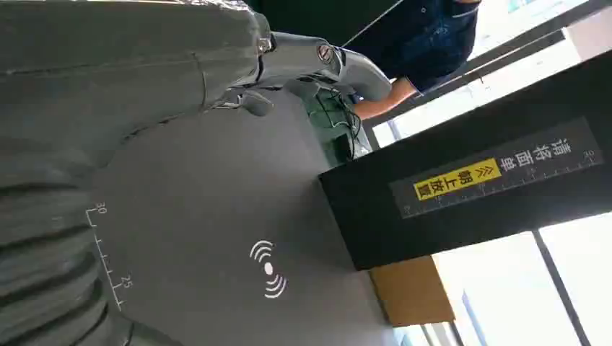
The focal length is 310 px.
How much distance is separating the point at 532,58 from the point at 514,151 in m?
2.088

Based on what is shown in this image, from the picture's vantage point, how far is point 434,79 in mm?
1097

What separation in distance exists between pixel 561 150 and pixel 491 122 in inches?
2.81

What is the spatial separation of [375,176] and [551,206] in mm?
198

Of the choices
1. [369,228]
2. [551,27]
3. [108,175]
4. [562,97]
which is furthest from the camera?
[551,27]

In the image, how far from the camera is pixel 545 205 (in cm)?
32.8

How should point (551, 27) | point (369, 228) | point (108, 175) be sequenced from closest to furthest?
point (108, 175) → point (369, 228) → point (551, 27)

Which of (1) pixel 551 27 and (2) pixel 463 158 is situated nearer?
(2) pixel 463 158

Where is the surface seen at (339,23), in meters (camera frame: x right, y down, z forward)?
(0.046, -0.248, 0.504)

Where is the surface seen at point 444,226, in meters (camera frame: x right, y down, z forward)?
(0.167, 0.065, 0.386)

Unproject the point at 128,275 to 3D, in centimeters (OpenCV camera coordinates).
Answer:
(-11.6, 6.4, 19.3)

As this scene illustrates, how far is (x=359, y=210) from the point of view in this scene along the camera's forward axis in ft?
1.463

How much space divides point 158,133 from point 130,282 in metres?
0.123

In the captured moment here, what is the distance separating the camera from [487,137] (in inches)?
13.74

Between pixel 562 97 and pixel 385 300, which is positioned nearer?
pixel 562 97

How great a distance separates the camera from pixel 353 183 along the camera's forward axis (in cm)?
44.6

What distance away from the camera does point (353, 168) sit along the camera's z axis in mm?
443

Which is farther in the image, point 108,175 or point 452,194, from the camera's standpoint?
point 452,194

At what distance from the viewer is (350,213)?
1.491 ft

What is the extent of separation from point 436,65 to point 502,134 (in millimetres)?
818

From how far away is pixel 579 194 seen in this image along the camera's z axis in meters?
0.311

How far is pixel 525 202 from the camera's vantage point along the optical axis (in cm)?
33.7

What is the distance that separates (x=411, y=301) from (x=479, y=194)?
0.749 feet
